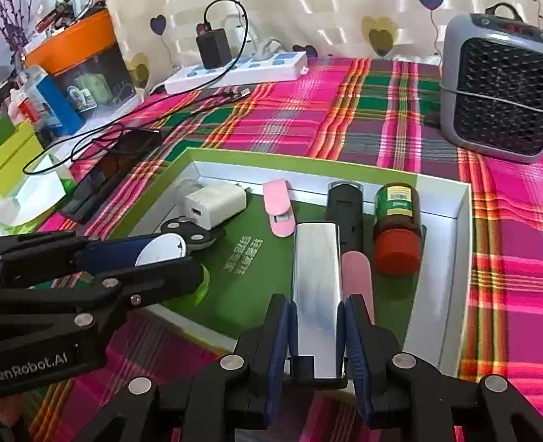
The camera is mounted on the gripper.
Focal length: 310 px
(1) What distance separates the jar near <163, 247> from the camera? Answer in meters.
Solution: 0.160 meters
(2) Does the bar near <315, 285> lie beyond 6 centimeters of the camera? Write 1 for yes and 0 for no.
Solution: 1
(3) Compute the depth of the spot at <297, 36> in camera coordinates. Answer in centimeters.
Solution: 46.8 centimeters
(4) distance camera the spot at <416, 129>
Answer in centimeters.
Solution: 27.0 centimeters
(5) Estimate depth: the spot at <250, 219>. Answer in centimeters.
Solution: 23.8 centimeters
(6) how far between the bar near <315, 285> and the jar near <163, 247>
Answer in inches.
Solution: 3.4 inches
